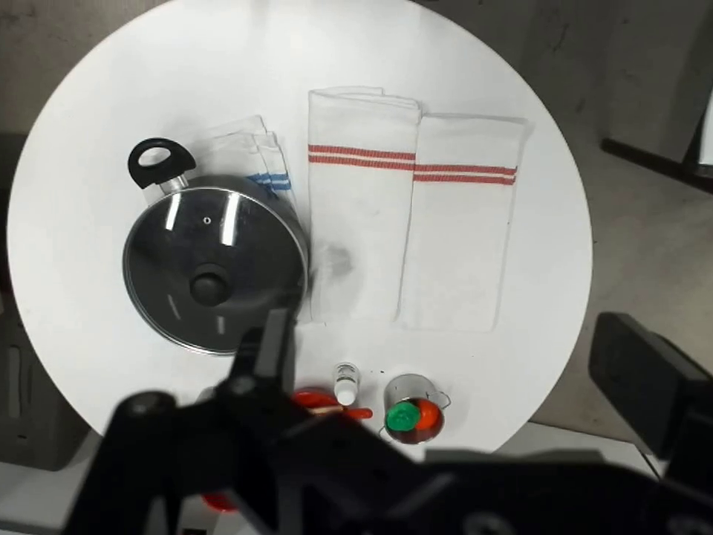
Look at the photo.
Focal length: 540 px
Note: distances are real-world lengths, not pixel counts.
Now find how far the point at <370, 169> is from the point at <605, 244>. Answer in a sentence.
The straight-line distance between the point at <605, 244> and the point at <370, 169> is 1.03 metres.
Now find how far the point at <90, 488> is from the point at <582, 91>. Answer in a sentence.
The straight-line distance between the point at <582, 91> and the point at <90, 488> is 1.51 metres.
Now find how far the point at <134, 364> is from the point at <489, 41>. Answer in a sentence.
The straight-line distance between the point at <489, 41> and the point at <134, 364> is 1.09 metres.
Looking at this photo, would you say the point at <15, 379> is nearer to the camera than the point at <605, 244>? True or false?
True.
